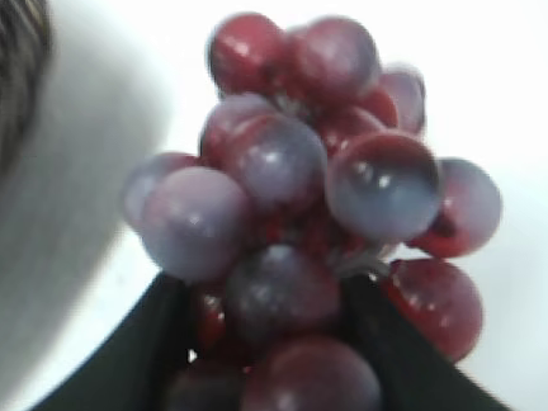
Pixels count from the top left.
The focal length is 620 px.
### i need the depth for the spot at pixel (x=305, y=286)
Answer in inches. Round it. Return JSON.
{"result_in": 4}

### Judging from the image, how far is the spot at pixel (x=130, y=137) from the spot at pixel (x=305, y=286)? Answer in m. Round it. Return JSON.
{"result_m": 0.20}

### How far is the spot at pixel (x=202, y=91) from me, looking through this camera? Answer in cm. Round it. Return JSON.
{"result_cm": 28}

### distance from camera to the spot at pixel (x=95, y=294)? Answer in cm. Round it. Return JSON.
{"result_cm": 27}

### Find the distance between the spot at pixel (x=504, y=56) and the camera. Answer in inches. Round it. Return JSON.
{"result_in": 11}

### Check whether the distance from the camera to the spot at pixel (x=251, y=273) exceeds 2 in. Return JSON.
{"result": true}

